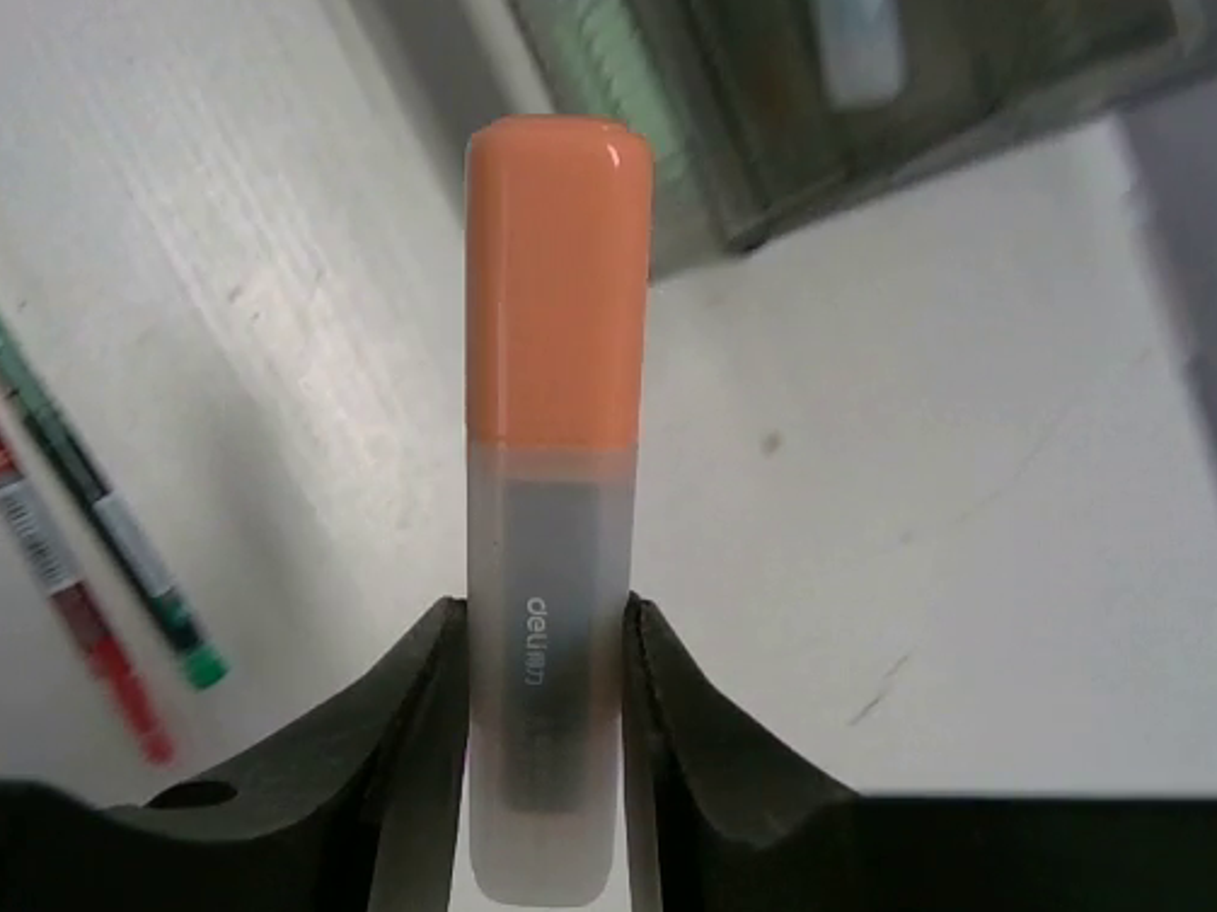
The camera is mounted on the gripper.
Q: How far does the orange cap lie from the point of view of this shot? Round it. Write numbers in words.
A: Twelve centimetres.
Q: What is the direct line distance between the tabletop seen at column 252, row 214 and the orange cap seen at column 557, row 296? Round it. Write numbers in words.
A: Eighteen centimetres.
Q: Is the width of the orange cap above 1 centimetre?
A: Yes.
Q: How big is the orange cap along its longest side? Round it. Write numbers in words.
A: Four centimetres.
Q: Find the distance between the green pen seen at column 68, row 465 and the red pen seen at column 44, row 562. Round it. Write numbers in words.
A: Three centimetres.
